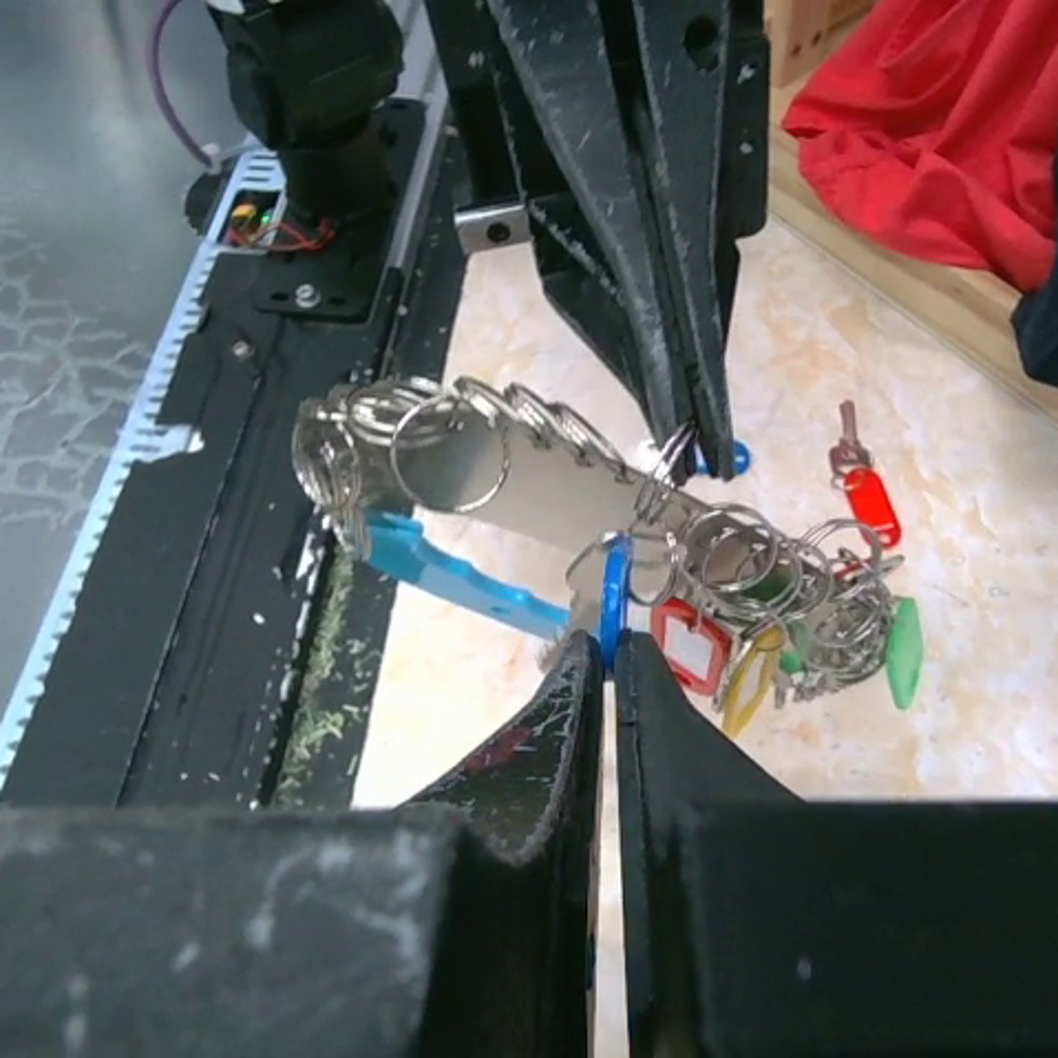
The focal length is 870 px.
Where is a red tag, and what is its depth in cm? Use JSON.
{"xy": [864, 489], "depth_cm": 47.2}
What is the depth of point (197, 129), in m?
0.598
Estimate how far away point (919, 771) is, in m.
0.406
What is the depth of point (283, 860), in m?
0.036
